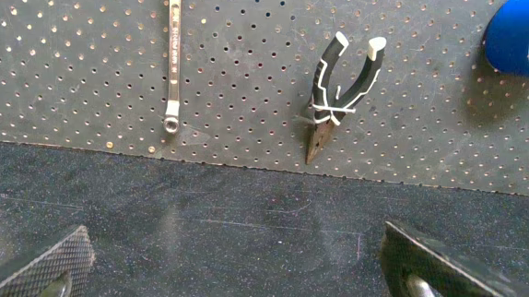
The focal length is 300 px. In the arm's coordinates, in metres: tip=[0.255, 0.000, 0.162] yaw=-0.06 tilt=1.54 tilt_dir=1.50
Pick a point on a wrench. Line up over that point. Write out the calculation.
Wrench: pixel (175, 48)
Going straight down, the gripper lands: below the picture
Offset right in the picture ≈ -0.069 m
Offset up in the picture ≈ 0.244 m
Picture right, in the arm's axes = (cos(yaw), sin(yaw)) = (cos(-0.06), sin(-0.06)) = (0.998, -0.060)
Picture up, in the arm's axes = (-sin(yaw), cos(yaw)) = (0.060, 0.998)
Move = offset right * picture right + offset up * picture up = -0.069 * (0.998, -0.060) + 0.244 * (0.060, 0.998) = (-0.054, 0.248) m
Target = tip + move = (0.255, 0.000) + (-0.054, 0.248) = (0.201, 0.248) m
Length of the move = sqrt((-0.054)^2 + 0.248^2) = 0.254 m
Already lined up (within 0.02 m)? 0.254 >= 0.02, so no
